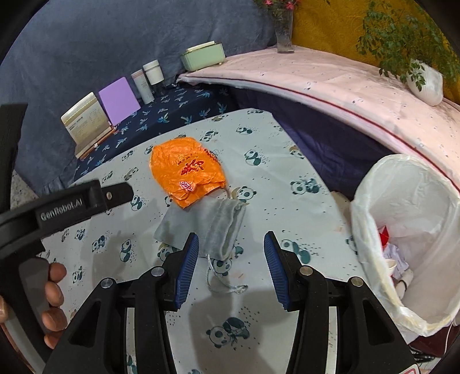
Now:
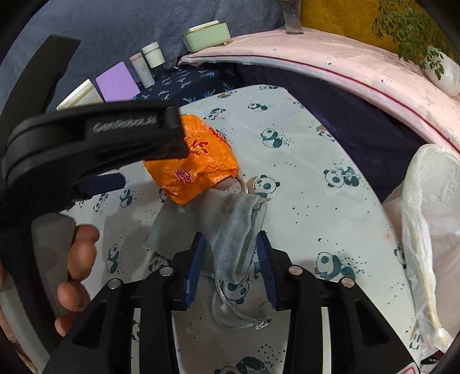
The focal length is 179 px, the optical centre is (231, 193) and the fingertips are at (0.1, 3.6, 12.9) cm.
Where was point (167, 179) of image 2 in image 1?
[173, 188]
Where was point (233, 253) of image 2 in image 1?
[221, 238]
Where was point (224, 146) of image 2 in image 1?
[215, 164]
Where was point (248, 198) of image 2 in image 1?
[232, 202]
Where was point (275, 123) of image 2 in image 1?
[257, 145]
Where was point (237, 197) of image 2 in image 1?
[224, 201]
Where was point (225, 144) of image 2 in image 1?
[216, 163]
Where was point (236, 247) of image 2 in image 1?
[223, 234]
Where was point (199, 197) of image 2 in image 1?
[197, 202]
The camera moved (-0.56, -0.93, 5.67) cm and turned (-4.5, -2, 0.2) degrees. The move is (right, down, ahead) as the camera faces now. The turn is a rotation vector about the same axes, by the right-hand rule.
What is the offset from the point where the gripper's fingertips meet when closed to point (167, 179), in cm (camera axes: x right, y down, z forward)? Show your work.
Same point in image 1: (173, 188)
Lens distortion: small
With the camera's turn undone = (173, 188) rotated by (4.5, 2, -0.2) degrees = (180, 174)
Shift in x = 180 - 167 = 13 px
Pixels from centre = 180 - 231 = -51 px
Depth = (focal length * move right - pixels from centre * move ahead) / shift = (179 * (-0.56) - (-51) * 5.67) / 13 = (-100.24 - (-289.17)) / 13 = 188.93 / 13 = 14.5 cm
Right of the camera ≈ -5.5 cm
Down from the camera ≈ -1.2 cm
Offset = (right, down, depth) - fingertips = (-5.5, -1.2, 14.5) - (0.1, 3.6, 12.9) = (-5.6, -4.8, 1.6) cm
Is that point where the fingertips would close? no
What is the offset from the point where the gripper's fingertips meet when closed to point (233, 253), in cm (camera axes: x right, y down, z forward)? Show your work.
Same point in image 1: (221, 238)
Lens distortion: small
With the camera's turn undone = (221, 238) rotated by (4.5, 2, -0.2) degrees = (228, 223)
Shift in y = 223 - 253 = -30 px
Pixels from centre = 223 - 193 = 30 px
Depth = (focal length * move down - pixels from centre * move ahead) / shift = (179 * (-0.93) - 30 * 5.67) / (-30) = (-166.47 - 170.1) / (-30) = -336.57 / (-30) = 11.2 cm
Right of the camera ≈ 0.2 cm
Down from the camera ≈ 3.9 cm
Offset = (right, down, depth) - fingertips = (0.2, 3.9, 11.2) - (0.1, 3.6, 12.9) = (0.1, 0.3, -1.7) cm
Is that point where the fingertips would close? yes
